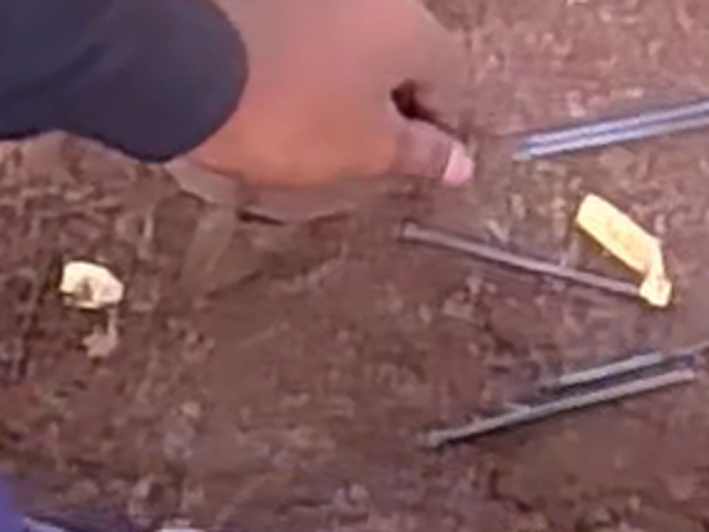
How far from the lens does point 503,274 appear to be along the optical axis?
0.697 m

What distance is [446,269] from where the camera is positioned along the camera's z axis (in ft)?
2.297

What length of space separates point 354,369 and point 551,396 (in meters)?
0.073

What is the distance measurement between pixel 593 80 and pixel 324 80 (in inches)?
5.62

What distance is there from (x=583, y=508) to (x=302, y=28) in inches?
7.87

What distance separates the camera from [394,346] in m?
0.692

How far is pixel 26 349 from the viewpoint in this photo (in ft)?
2.316

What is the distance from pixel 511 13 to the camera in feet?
2.383

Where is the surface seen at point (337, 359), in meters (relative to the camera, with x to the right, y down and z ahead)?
(-0.006, 0.034, 0.693)

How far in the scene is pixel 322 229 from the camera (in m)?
0.709

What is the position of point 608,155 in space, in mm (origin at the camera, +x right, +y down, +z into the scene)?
(97, -42, 700)

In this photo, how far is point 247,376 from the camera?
0.694 metres

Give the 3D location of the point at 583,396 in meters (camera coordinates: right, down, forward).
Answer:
(0.084, 0.048, 0.677)

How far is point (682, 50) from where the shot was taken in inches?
27.89

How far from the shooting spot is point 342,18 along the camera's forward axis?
62.9 centimetres
